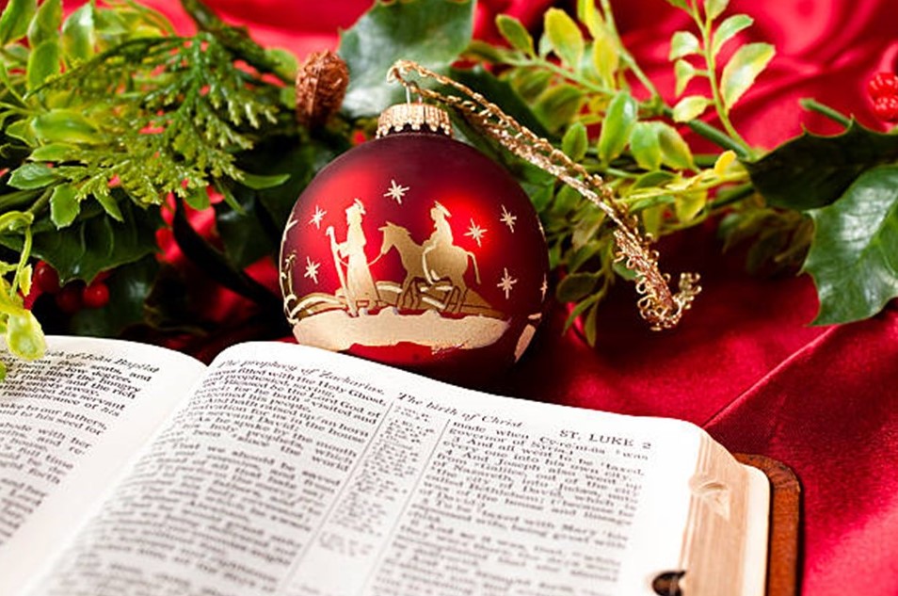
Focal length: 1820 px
wondering how long the gold ornament cap is
I need it in cm. 1.8 cm
Find the true width of the red christmas ornament. I need it in cm. 6.7 cm
Estimate the pine cone's real width, not how big it looks in the image. I need it in cm. 1.4 cm
What is the longest measurement of the pine cone? I need it in cm. 2.2 cm
